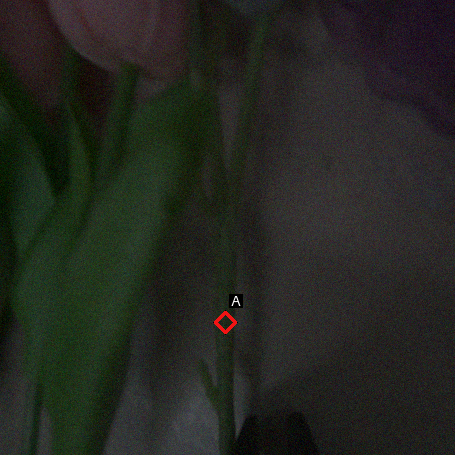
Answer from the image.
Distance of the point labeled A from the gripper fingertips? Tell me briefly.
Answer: Distance is 36 mm.
